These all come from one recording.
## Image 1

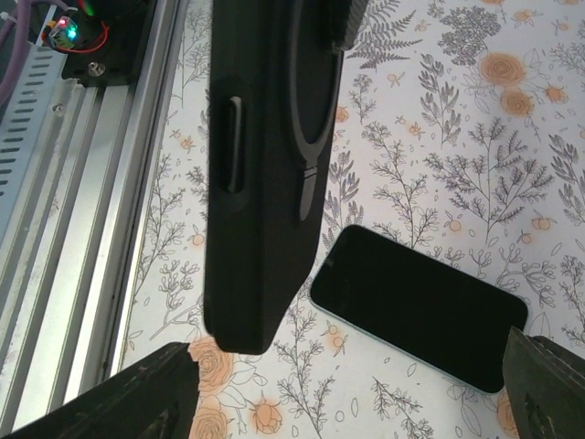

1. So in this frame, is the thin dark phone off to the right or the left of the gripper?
right
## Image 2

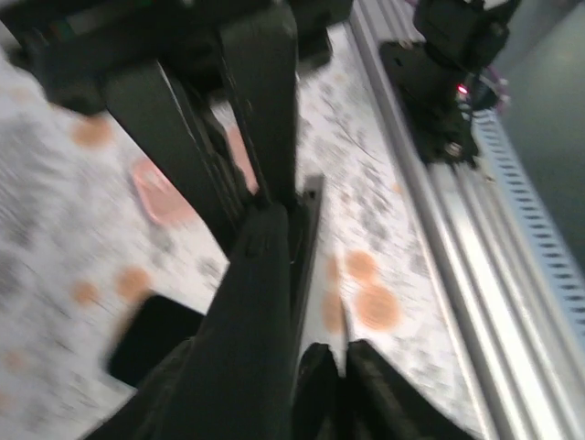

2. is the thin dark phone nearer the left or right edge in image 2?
left
